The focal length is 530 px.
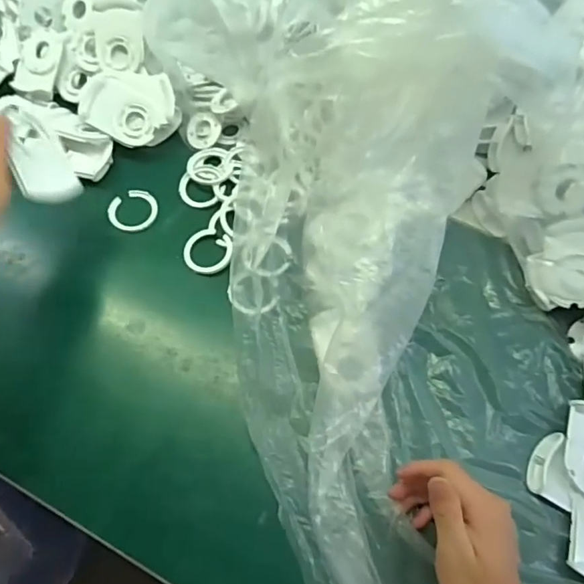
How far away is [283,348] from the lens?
1.606 ft

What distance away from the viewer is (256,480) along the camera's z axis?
449 mm

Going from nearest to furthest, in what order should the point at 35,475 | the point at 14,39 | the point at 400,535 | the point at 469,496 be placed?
the point at 469,496
the point at 400,535
the point at 35,475
the point at 14,39

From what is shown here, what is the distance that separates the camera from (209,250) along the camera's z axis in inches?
22.03

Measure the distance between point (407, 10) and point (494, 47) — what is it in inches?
3.77

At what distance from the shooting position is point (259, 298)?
483 millimetres

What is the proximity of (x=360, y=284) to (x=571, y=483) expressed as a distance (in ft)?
0.81

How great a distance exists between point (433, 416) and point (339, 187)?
22.9 cm

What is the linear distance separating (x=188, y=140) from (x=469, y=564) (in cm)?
52.4

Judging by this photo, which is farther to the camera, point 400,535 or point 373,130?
point 373,130

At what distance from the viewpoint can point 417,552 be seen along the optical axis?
415 mm

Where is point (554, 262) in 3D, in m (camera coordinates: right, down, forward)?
(0.259, -0.028, 0.517)

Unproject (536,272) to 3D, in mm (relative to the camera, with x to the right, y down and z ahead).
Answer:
(243, -18, 519)

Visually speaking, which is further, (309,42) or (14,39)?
(14,39)

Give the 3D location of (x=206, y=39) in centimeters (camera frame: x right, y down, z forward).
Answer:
(-9.3, -27.4, 58.9)

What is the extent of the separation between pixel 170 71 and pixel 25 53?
0.658ft

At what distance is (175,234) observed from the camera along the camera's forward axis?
0.57m

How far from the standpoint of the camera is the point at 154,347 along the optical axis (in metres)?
0.51

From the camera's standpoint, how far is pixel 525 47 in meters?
0.49

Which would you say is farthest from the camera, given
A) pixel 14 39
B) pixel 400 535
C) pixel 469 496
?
pixel 14 39

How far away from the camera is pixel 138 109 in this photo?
0.61 m

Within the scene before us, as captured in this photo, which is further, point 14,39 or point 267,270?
point 14,39

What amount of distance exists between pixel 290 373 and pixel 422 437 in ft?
0.43
